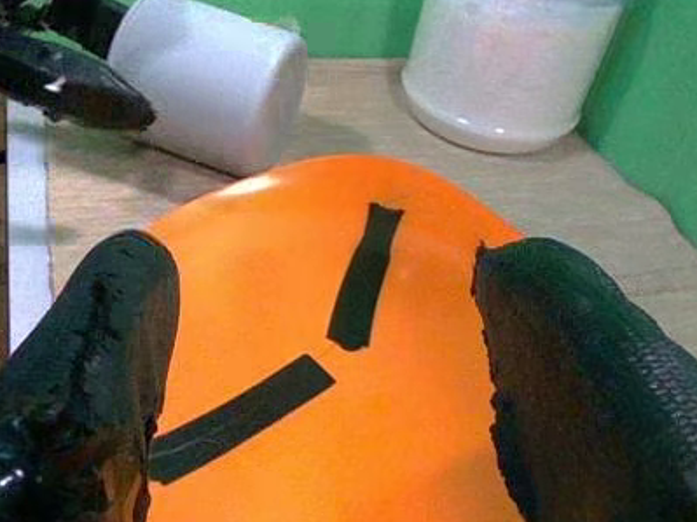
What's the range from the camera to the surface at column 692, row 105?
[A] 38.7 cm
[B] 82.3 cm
[A] 38.7 cm

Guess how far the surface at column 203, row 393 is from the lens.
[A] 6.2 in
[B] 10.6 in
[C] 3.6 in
[B] 10.6 in

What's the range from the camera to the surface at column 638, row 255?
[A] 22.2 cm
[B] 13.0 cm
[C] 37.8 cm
[C] 37.8 cm

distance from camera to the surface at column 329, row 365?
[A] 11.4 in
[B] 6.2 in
[A] 11.4 in

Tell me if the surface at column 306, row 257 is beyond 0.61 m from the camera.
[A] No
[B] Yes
[A] No

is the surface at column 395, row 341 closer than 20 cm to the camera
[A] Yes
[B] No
[B] No

